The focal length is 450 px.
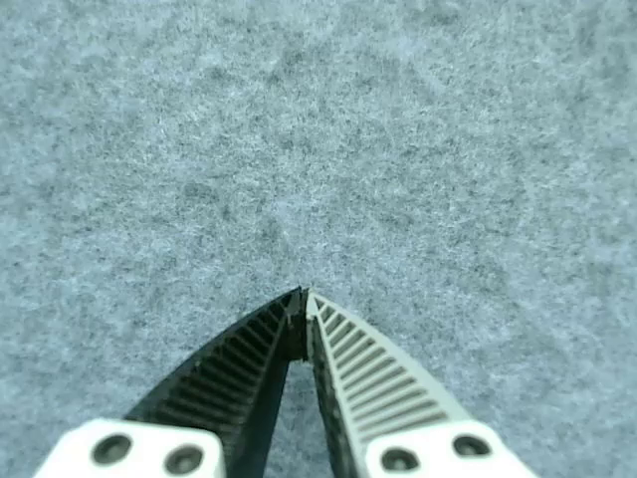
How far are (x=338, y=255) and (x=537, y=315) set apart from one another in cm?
6.3

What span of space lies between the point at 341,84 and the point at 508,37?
54 millimetres

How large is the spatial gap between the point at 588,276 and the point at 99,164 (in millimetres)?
152

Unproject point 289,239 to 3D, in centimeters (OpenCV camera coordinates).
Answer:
(-0.9, 0.0, 13.5)

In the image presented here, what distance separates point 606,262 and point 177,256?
0.131 m

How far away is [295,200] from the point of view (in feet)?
0.446

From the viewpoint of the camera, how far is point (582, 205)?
13.9 cm

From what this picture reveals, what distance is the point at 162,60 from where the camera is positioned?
0.137 m

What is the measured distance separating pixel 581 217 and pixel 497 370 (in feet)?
0.177

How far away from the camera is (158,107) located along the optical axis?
0.447 ft

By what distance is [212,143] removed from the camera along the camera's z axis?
5.36 inches

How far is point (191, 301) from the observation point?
0.133 metres

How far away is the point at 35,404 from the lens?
130 millimetres

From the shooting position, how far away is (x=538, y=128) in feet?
0.460

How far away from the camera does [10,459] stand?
129 mm

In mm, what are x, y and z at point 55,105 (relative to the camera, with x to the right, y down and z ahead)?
(-79, -40, 135)

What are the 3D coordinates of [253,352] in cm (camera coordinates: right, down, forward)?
(-1.5, 2.5, 9.9)

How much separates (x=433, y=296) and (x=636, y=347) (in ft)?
0.212
